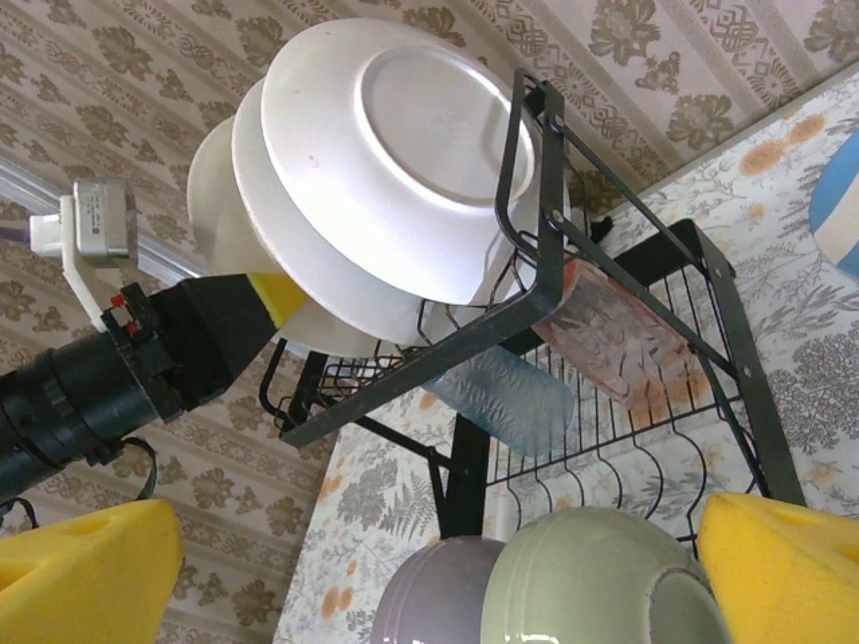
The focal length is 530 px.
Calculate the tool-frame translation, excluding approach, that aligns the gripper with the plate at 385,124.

2.4 cm left / 5.0 cm up.

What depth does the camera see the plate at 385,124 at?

~26.9 cm.

